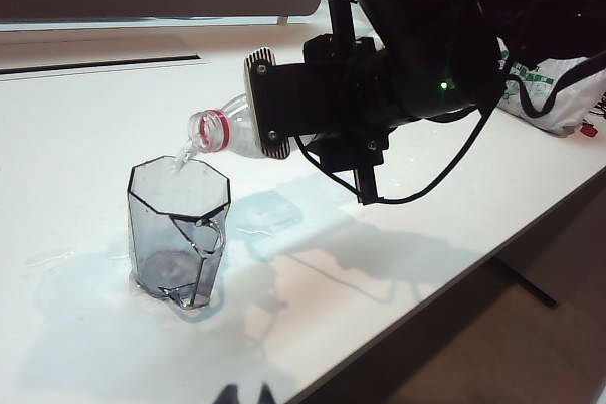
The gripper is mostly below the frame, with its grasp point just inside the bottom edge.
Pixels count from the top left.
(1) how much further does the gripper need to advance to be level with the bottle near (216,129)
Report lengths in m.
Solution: About 0.272 metres.
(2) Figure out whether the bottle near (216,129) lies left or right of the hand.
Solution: Left.
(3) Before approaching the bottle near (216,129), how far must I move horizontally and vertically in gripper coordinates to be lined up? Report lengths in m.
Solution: Left 0.052 metres, then down 0.028 metres.
